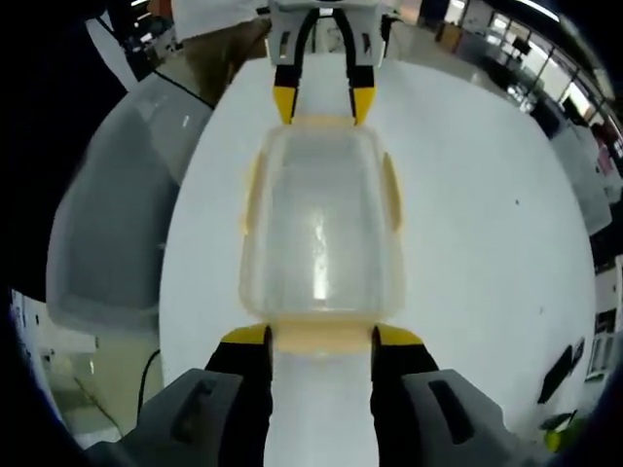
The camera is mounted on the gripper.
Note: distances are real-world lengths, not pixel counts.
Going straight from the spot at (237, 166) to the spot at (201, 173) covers 0.060 metres.
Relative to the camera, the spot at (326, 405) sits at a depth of 0.166 metres.
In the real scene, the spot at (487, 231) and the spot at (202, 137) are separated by 0.489 metres, point to point.
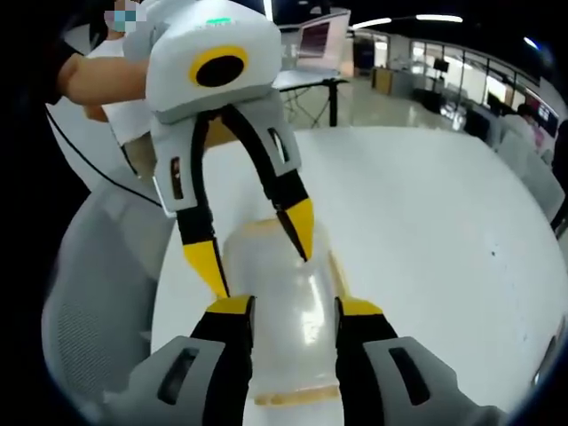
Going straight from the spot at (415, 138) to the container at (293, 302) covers 0.569 metres.
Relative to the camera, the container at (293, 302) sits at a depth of 0.207 metres.
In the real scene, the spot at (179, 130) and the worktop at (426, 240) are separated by 0.327 metres, point to point.
